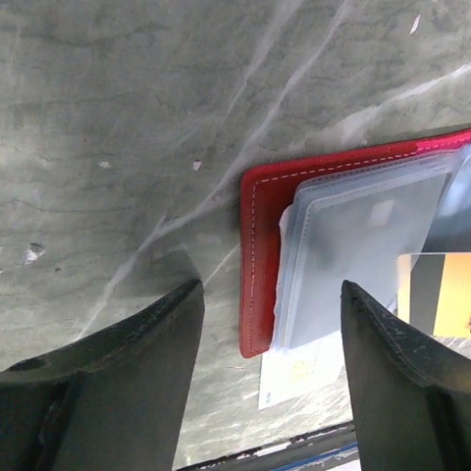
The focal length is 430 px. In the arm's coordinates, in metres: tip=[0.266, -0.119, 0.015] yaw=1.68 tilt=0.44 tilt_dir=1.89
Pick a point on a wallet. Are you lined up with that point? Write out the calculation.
Wallet: pixel (272, 181)
Going straight down, the gripper lands at: (264, 277)
Gap right in the image ≈ 0.005 m
Gap up in the image ≈ 0.042 m
Image right, in the arm's axes = (cos(yaw), sin(yaw)) = (cos(1.68), sin(1.68)) = (-0.109, 0.994)
Image up, in the arm's axes = (-sin(yaw), cos(yaw)) = (-0.994, -0.109)
Move = gap right * image right + gap up * image up = 0.005 * (-0.109, 0.994) + 0.042 * (-0.994, -0.109) = (-0.042, 0.000) m
New position = tip + move = (0.266, -0.119) + (-0.042, 0.000) = (0.224, -0.119) m
Distance to move = sqrt((-0.042)^2 + 0.000^2) = 0.042 m
Lined up (within 0.02 m)? 0.042 >= 0.02, so no
